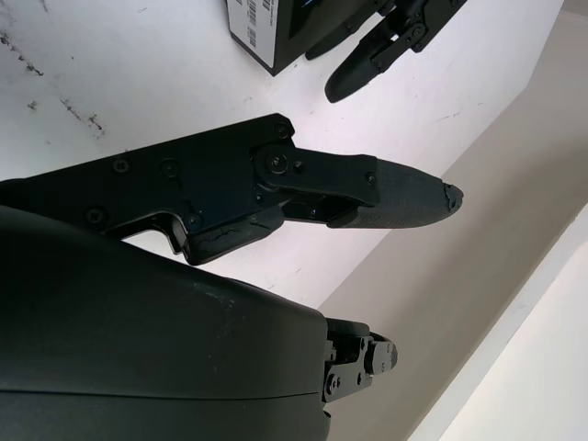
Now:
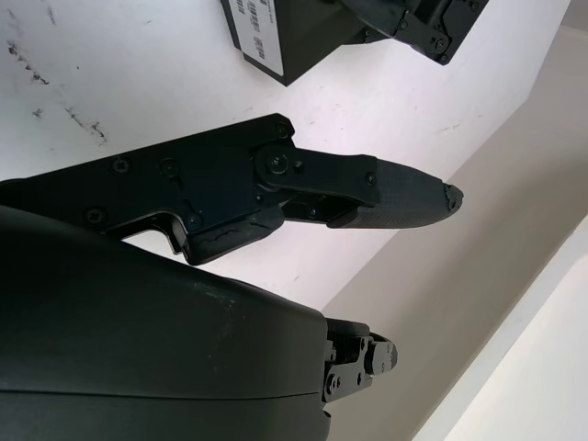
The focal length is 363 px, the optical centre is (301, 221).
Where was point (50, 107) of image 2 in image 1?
[46, 99]
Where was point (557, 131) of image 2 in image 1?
[556, 118]
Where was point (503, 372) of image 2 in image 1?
[506, 360]
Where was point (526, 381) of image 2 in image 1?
[529, 368]
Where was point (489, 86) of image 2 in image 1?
[488, 74]
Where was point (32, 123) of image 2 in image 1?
[28, 117]
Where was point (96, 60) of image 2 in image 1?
[92, 50]
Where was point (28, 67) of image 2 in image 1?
[21, 58]
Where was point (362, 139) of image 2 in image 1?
[362, 128]
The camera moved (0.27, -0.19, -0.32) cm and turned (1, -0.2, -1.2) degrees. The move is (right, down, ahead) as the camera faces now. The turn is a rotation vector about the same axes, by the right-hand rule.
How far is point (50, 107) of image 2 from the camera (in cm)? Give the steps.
In image 1: (46, 99)
Lens distortion: small
Without the rotation = (46, 99) rotated by (-1, 0.2, 1.2) degrees = (52, 101)
Disparity in y = 101 - 107 = -6 px, too small to triangulate
Estimated depth ≈ 18.5 cm
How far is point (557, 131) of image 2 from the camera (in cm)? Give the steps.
In image 1: (556, 118)
Lens distortion: small
Without the rotation = (556, 118) rotated by (-1, 0.2, 1.2) degrees = (559, 130)
Disparity in x = 559 - 557 = 2 px, too small to triangulate
Estimated depth ≈ 101.5 cm
